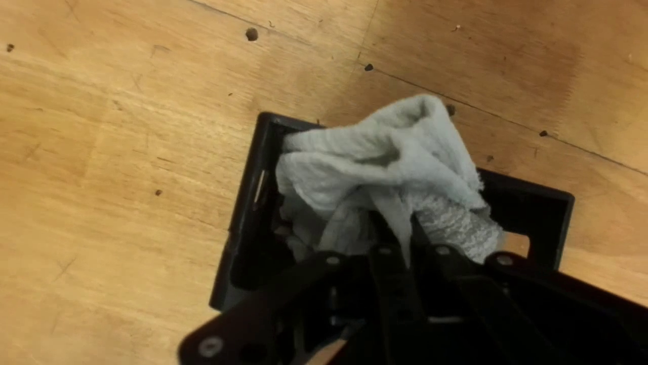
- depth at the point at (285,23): 276 mm
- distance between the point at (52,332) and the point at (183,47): 223 mm
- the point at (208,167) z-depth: 272 mm
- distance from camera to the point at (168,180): 270 mm
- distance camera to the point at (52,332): 263 mm
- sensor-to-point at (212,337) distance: 87 mm
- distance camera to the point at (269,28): 275 mm
